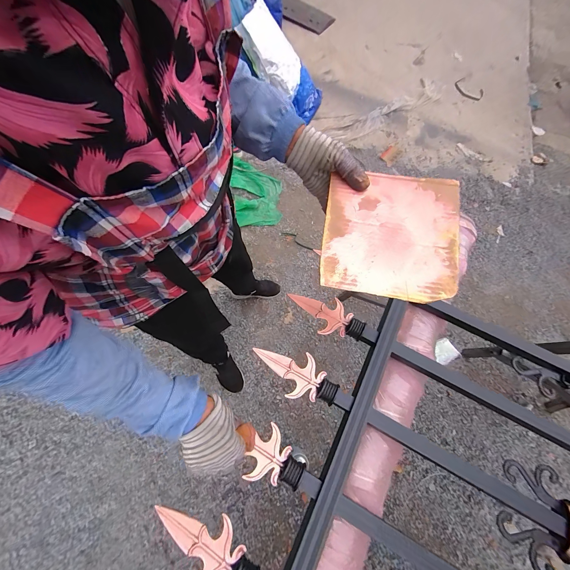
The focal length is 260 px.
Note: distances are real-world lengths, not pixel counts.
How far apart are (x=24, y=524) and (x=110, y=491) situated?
24.6cm

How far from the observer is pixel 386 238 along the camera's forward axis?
0.346 meters

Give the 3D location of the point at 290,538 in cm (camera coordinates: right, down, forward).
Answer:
(1.8, 81.4, 83.3)

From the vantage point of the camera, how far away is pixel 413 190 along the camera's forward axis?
36.8 centimetres

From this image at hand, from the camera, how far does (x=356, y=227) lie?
1.148 feet

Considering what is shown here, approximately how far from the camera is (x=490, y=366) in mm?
1119

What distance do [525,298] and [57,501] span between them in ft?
6.733

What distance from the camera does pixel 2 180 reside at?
136 millimetres

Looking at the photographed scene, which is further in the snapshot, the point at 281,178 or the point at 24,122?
the point at 281,178

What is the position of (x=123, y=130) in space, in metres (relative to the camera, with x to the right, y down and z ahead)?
(-0.090, -0.085, 0.143)

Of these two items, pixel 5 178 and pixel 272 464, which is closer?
pixel 5 178

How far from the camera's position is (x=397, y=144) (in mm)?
1824

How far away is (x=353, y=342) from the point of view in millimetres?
1123

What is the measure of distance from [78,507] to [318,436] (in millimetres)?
818

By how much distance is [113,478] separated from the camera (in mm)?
879

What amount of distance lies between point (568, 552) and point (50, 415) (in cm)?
137.4

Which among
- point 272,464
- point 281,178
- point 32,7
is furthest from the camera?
point 281,178

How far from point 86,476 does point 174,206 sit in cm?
111.5

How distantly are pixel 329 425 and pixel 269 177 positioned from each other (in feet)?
4.342

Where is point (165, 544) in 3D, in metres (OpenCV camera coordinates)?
(-0.382, 0.826, 0.825)

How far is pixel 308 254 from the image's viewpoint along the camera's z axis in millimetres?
1329

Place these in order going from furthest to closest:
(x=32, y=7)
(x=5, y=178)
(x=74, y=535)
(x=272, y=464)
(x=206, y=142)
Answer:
(x=74, y=535), (x=272, y=464), (x=206, y=142), (x=5, y=178), (x=32, y=7)

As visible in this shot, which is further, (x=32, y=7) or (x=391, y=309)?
(x=391, y=309)
